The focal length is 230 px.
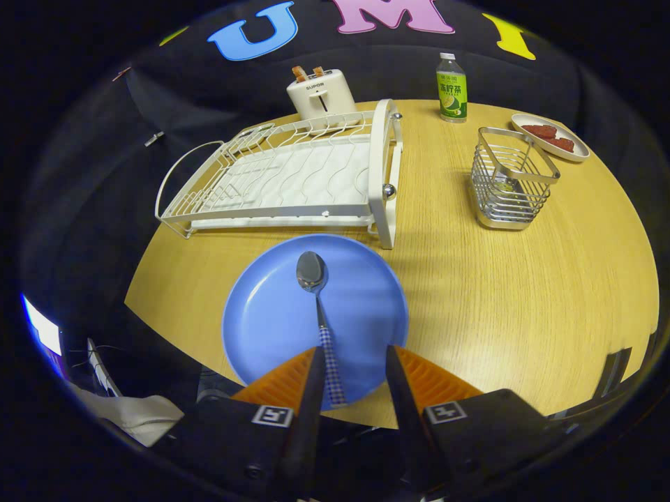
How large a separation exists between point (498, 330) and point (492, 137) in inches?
16.41

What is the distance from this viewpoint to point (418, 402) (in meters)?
0.07

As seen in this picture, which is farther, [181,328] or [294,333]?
[181,328]

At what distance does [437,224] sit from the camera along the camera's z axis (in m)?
0.24

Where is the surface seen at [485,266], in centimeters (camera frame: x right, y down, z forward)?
(15.1, 1.7, 19.5)

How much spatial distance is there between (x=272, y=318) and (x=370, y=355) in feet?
0.36

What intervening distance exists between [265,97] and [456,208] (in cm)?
78.2

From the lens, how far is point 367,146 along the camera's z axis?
1.173ft

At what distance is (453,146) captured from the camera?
32.3 cm

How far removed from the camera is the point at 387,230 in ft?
0.66

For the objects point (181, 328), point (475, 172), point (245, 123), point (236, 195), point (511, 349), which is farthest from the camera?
point (245, 123)

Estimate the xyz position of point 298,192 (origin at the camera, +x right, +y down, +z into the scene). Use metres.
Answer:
(-0.057, -0.101, 0.335)

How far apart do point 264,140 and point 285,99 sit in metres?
0.26

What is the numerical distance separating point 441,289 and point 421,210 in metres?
0.12

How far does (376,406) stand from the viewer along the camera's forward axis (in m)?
0.15

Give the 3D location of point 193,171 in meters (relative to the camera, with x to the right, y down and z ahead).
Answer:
(-0.633, -0.404, 0.813)

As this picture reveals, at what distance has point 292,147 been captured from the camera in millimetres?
417

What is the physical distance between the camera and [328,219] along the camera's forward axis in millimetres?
262

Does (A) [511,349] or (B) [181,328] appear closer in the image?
(A) [511,349]

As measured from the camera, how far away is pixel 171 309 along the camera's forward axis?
299 mm

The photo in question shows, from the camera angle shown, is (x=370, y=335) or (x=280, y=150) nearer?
(x=370, y=335)

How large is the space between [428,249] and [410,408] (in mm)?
189

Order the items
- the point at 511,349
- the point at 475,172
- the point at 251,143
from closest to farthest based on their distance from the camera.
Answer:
the point at 511,349
the point at 475,172
the point at 251,143
